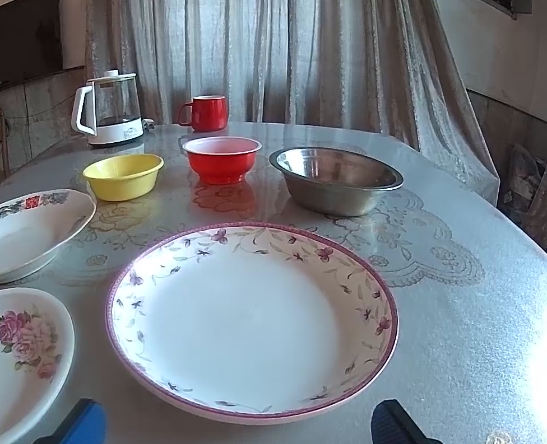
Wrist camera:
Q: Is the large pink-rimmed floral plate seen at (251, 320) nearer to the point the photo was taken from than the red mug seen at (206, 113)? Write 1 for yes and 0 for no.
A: 1
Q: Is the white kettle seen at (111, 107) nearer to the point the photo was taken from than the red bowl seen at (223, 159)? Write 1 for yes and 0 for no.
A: 0
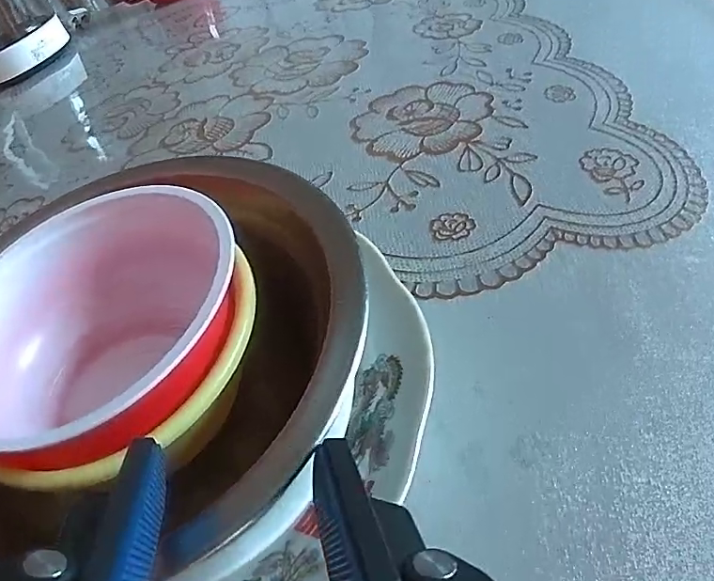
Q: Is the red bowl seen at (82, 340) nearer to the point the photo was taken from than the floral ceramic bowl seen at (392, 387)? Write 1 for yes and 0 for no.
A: 0
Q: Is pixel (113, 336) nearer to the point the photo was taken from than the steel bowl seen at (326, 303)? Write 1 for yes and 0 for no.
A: 0
